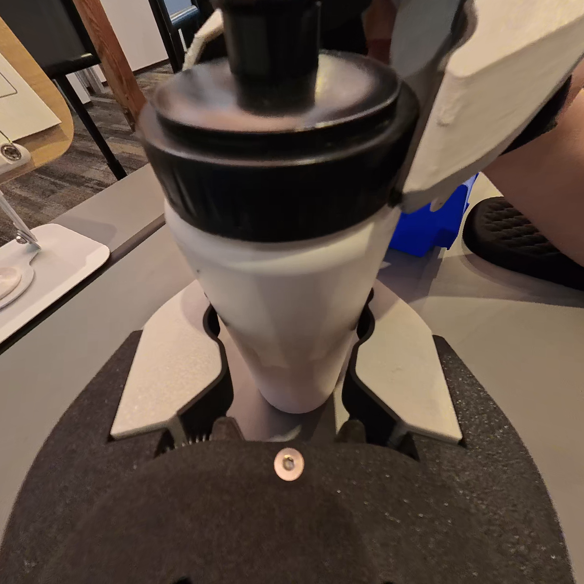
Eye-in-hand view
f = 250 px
**Question:** Distance of the white plastic bottle located at (284, 303) from the lens?
A: 67 millimeters B: 47 millimeters C: 22 millimeters D: 32 millimeters
**Answer:** A

**Question:** Would point (215, 306) be farther from the viewpoint than the grey table located at (79, 347)?
A: No B: Yes
**Answer:** A

**Question:** Which is the more distant of point (361, 402) and point (148, 76)?
A: point (148, 76) B: point (361, 402)
**Answer:** A

**Question:** How far does the camera sit from point (487, 311)?
A: 140 millimeters B: 250 millimeters
**Answer:** B

